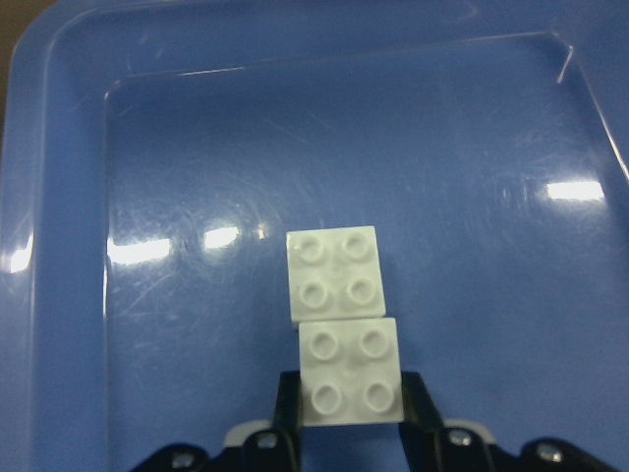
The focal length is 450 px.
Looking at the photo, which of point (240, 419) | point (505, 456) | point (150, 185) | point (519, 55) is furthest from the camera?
point (519, 55)

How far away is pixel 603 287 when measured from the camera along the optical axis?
0.17m

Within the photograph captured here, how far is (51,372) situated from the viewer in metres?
0.14

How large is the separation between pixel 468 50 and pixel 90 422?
21.7cm

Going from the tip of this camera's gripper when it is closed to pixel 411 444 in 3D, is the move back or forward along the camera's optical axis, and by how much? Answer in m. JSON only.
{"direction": "back", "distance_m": 0.025}

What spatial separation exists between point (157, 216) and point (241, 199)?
0.111 ft

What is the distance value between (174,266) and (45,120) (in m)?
0.07

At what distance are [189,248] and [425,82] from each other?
0.13 meters

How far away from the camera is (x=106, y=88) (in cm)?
19.8

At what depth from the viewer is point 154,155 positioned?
0.627ft

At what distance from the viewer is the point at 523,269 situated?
0.18 meters

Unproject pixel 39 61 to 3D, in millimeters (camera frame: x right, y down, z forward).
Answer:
(-105, -64, 169)

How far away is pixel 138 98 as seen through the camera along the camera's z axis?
200 millimetres

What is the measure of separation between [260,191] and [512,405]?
124mm

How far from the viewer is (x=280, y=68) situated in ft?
0.68

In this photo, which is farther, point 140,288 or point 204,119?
point 204,119

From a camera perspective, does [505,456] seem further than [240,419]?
No

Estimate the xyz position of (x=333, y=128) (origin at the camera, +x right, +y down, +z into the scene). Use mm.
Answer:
(6, -45, 197)

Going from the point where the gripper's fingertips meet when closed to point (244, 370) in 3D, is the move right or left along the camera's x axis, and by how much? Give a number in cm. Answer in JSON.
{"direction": "left", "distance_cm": 3.8}

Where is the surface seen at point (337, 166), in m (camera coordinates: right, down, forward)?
(0.007, -0.028, 0.191)

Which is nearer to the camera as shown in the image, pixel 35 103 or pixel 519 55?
pixel 35 103

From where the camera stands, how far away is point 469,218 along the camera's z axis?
0.18m

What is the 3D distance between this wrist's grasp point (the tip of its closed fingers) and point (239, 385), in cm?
4.0

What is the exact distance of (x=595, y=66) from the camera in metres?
0.20

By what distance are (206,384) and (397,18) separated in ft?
0.56

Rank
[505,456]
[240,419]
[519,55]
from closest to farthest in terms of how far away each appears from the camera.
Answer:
[505,456] < [240,419] < [519,55]

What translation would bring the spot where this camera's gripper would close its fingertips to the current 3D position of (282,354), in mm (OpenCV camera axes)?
(-25, -16, 5)
